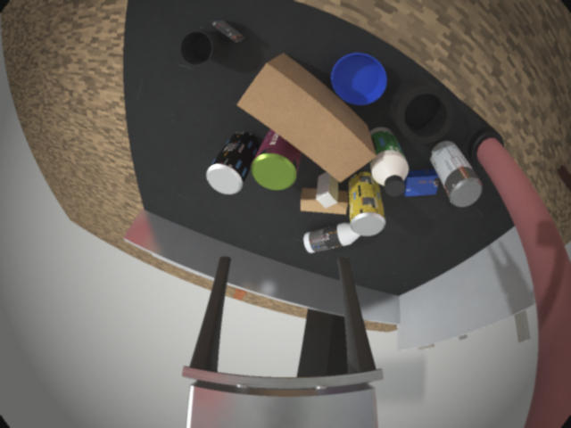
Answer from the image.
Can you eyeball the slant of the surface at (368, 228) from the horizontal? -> 0°
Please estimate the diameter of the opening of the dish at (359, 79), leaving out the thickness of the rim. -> 82mm
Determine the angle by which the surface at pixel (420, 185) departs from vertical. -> 90°
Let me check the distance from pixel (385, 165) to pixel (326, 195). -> 138mm
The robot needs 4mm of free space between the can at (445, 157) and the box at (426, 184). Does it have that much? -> yes
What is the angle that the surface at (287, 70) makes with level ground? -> 90°
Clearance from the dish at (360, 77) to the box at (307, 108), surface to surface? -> 7mm
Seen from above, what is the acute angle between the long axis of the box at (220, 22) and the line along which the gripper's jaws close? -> 45°
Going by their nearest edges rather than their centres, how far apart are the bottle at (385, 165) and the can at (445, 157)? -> 80mm
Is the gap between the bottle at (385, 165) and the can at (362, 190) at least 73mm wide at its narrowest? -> no
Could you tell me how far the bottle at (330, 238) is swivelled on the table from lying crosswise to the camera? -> 35°
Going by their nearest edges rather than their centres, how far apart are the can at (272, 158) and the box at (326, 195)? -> 72mm
